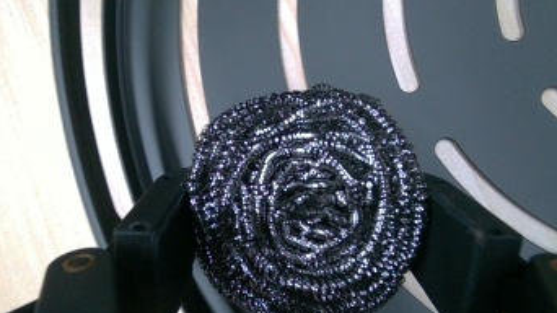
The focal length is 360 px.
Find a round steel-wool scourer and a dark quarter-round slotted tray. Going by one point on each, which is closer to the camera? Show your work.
Round steel-wool scourer: pixel (308, 188), depth ≈ 6.4 cm
Dark quarter-round slotted tray: pixel (476, 48), depth ≈ 13.0 cm
Compare the depths: 6.4 < 13.0
Closer: round steel-wool scourer
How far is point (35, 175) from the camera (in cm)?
15.0
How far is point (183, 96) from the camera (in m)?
0.14
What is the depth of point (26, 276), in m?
0.15
